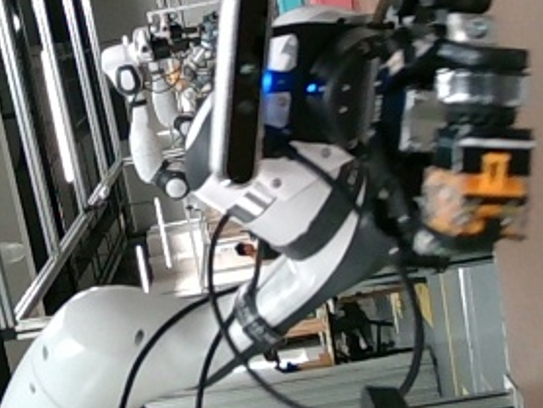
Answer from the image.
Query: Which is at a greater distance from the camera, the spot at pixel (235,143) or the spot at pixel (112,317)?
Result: The spot at pixel (112,317)
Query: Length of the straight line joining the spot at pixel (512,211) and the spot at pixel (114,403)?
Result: ~0.378 m
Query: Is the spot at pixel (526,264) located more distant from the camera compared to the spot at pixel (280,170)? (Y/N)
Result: Y
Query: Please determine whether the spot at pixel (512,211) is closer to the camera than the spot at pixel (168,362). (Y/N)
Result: Y
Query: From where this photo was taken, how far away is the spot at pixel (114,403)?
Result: ~0.611 m
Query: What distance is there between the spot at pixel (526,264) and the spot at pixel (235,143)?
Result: ~0.939 m
